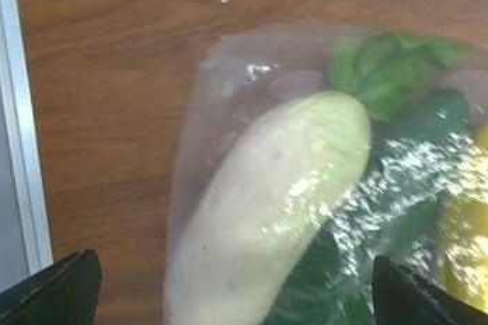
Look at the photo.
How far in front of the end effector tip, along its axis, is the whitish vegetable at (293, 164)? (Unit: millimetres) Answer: 66
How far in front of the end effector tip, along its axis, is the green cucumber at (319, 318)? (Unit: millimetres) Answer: 22
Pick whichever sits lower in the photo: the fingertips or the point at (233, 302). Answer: The point at (233, 302)
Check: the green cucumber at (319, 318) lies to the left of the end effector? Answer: No
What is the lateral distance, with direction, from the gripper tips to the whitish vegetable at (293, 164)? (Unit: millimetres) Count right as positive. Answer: 20
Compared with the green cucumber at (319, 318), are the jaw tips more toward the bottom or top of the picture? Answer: Top
